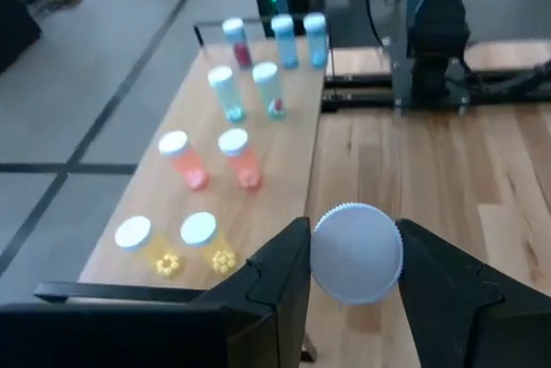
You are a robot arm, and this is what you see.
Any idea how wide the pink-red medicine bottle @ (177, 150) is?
2.4 centimeters
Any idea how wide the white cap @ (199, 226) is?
2.6 centimeters
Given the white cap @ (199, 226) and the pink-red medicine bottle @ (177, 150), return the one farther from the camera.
the pink-red medicine bottle
